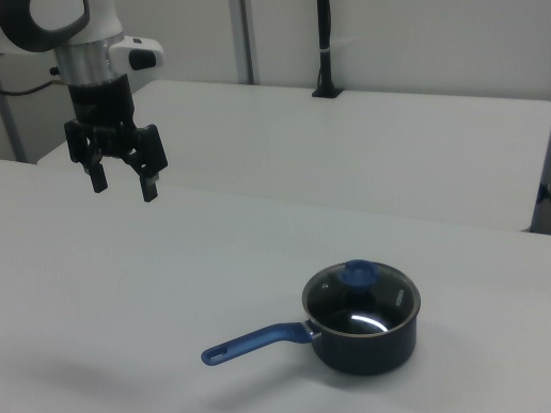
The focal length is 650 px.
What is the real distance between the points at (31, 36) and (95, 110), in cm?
14.0
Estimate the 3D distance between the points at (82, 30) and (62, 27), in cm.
5.4
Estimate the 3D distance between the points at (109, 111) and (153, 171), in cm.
9.1
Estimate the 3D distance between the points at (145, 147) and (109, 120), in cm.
5.6
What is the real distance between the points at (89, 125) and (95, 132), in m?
0.039
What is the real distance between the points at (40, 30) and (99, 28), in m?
0.096
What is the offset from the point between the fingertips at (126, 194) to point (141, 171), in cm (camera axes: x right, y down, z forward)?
2.9, -2.7, -5.8
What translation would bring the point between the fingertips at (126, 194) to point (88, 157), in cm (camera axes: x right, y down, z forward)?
-4.9, -4.9, -2.1
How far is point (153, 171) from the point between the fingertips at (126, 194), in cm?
8.8
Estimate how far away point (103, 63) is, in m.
0.770
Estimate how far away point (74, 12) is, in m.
0.702
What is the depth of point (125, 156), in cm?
83.3
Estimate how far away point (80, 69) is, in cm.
76.8
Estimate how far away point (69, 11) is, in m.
0.697
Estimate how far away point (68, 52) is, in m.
0.761
